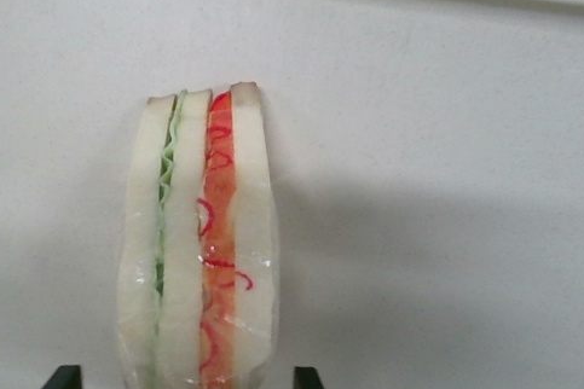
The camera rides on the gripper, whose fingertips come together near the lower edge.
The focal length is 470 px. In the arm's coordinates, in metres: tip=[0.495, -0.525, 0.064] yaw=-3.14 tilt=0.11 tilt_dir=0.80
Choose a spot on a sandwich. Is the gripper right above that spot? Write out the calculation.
Sandwich: at (198, 298)
Spot straight below the gripper: (190, 382)
Error right in the picture: about 0.004 m
Error up in the picture: about 0.035 m
Picture right, in the arm's axes = (cos(yaw), sin(yaw)) = (cos(-3.14), sin(-3.14)) = (-1.000, -0.002)
Picture up, in the arm's axes = (-sin(yaw), cos(yaw)) = (0.002, -1.000)
Move = error right * picture right + error up * picture up = 0.004 * (-1.000, -0.002) + 0.035 * (0.002, -1.000) = (-0.004, -0.035) m
Target = tip + move = (0.495, -0.525) + (-0.004, -0.035) = (0.491, -0.560) m
Length of the move = sqrt((-0.004)^2 + (-0.035)^2) = 0.035 m
Lined up (within 0.02 m)? 0.035 >= 0.02, so no
